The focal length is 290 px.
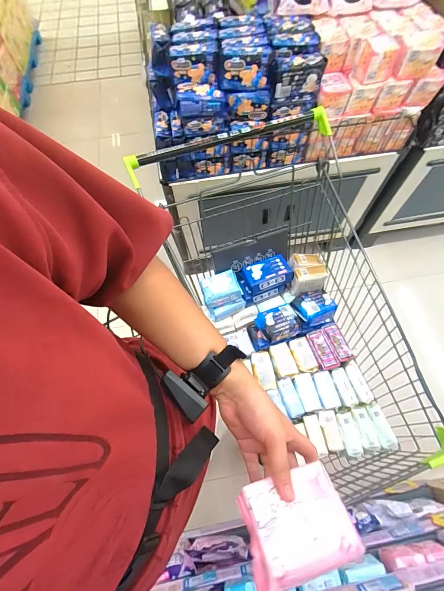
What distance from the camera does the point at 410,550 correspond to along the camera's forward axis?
85.6 centimetres

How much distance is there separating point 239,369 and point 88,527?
21.8 centimetres

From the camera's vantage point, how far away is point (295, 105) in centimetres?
97.1

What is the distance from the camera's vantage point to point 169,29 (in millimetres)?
929

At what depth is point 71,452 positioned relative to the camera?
0.645ft

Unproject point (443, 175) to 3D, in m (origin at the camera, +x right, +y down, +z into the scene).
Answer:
(1.050, -0.569, 1.378)

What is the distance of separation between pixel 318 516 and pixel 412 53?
1.255 metres

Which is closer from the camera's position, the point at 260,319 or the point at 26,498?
the point at 26,498

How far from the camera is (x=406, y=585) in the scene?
2.221 feet

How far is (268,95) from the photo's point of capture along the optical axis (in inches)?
36.89

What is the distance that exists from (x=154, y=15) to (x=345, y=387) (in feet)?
5.386

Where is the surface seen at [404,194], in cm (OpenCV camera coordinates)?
(90.9, -50.2, 145.0)

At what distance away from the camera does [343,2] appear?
3.054 ft

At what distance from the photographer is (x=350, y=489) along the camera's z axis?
2.167 feet

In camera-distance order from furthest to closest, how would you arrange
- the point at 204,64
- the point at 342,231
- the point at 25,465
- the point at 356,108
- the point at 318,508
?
the point at 342,231
the point at 356,108
the point at 204,64
the point at 318,508
the point at 25,465

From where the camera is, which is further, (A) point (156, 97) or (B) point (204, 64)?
(A) point (156, 97)

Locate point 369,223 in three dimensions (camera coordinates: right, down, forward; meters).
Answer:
(0.815, -0.400, 1.609)

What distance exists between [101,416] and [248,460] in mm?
259

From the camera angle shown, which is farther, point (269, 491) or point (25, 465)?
point (269, 491)

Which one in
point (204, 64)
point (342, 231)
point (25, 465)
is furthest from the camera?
point (342, 231)

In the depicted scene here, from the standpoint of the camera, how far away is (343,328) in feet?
3.301

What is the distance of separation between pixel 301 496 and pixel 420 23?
1444 millimetres

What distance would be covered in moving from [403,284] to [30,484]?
6.736 feet
